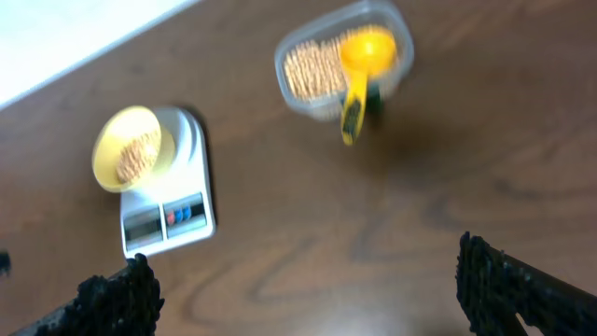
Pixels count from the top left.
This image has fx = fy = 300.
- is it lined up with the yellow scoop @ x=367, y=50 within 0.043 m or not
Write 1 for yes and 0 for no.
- 0
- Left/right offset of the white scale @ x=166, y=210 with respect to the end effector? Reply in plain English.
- Lining my fingers up with the white scale @ x=166, y=210 takes a sideways move of 0.187 m left.
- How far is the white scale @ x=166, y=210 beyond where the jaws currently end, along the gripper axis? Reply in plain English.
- Along where the gripper points, the separation between its tips and the white scale @ x=166, y=210 is 0.294 m.
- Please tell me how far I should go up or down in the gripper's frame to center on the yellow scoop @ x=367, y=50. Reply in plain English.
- In the gripper's own frame, the vertical correction needed to align with the yellow scoop @ x=367, y=50 is 0.047 m up.
